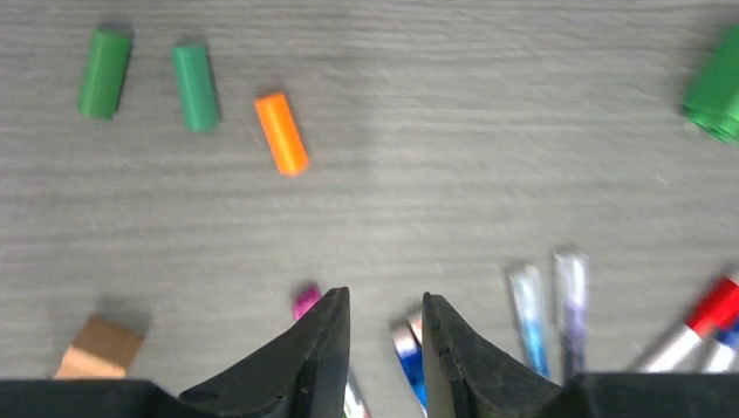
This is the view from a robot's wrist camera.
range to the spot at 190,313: 234 mm.
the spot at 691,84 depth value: 226 mm.
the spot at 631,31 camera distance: 214 mm.
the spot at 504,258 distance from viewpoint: 244 mm.
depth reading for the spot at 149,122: 203 mm.
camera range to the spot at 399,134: 217 mm.
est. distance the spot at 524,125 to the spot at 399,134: 56 mm.
